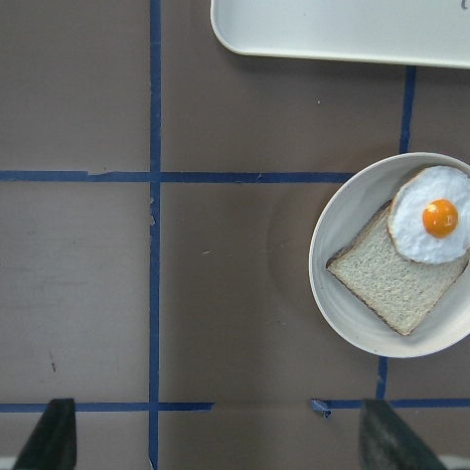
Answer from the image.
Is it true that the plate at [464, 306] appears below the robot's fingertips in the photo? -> no
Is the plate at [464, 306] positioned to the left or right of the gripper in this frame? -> right
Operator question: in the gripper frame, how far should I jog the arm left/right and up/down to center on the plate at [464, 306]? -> right 27.6 cm, down 4.2 cm
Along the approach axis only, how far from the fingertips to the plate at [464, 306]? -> ~31.2 cm
